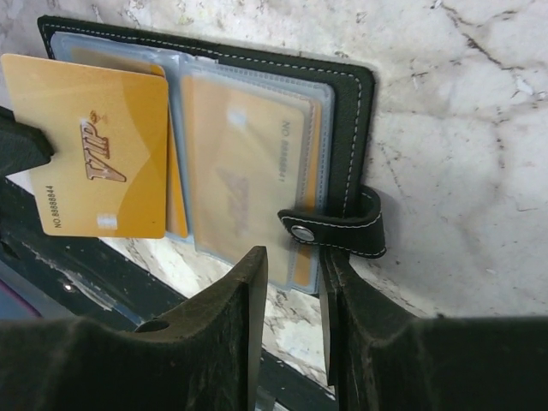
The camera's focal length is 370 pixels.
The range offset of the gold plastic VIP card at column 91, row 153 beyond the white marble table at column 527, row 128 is 6 cm.
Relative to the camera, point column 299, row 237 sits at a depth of 15 cm.
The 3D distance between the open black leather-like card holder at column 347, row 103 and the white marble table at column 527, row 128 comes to 5 cm.
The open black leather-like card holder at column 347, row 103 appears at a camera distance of 12 cm.
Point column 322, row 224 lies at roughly 13 cm from the camera.
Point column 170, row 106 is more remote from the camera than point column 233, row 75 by 2 cm.
